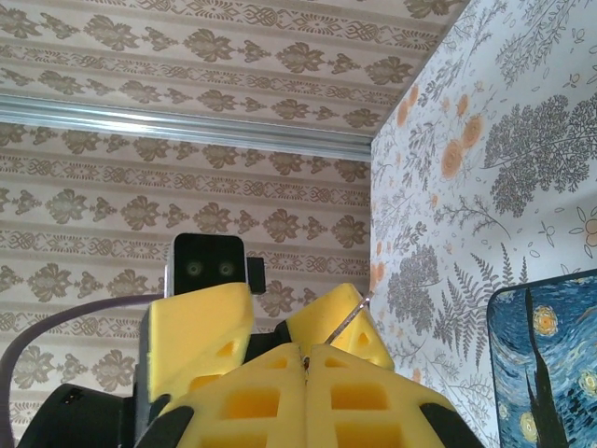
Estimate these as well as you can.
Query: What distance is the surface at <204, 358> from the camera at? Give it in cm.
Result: 10.5
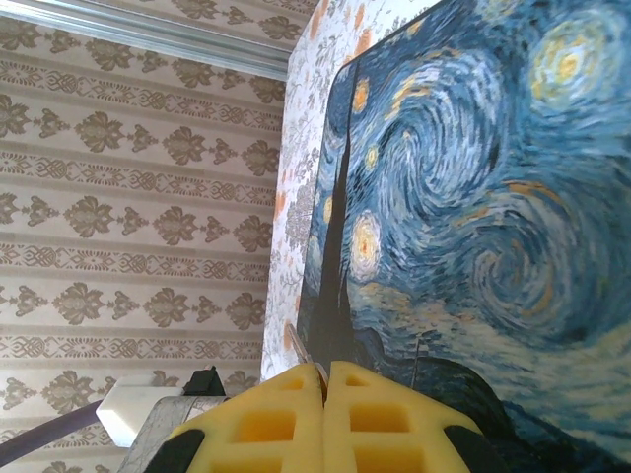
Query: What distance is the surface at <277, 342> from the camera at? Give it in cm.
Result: 52.8
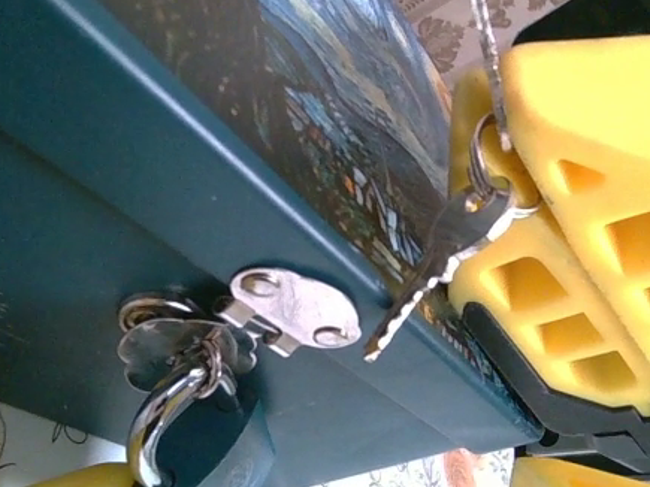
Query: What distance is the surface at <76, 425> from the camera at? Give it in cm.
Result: 11.1
